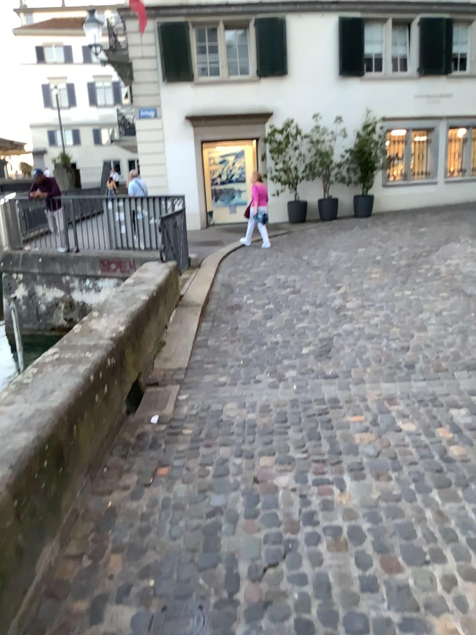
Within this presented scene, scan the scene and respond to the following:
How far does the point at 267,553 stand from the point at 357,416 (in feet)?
4.57

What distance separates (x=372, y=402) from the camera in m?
3.62

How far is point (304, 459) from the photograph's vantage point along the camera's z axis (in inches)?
117

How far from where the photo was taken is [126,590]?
2096 millimetres

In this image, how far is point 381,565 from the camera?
211 centimetres

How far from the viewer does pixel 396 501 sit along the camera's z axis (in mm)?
2512

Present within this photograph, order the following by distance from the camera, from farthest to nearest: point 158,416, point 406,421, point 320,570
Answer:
point 158,416 → point 406,421 → point 320,570

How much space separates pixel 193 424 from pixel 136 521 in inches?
41.5

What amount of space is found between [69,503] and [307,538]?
3.75 feet

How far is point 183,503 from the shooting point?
2660 mm

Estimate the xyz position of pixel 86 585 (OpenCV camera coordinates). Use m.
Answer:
(-0.61, 1.12, 2.13)

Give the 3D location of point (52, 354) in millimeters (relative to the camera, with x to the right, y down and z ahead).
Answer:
(-1145, 274, 3252)

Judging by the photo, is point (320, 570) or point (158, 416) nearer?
point (320, 570)

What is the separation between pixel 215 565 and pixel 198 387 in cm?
207

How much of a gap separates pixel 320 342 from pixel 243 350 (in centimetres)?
73

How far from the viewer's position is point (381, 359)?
174 inches

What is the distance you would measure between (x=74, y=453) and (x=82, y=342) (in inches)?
40.4

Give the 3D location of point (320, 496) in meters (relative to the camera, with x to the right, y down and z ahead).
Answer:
(0.41, 0.92, 2.61)

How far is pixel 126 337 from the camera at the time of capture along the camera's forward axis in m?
3.95

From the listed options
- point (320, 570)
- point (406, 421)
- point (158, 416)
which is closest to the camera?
point (320, 570)

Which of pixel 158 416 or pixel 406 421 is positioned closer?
pixel 406 421

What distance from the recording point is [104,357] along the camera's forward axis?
3.28 m
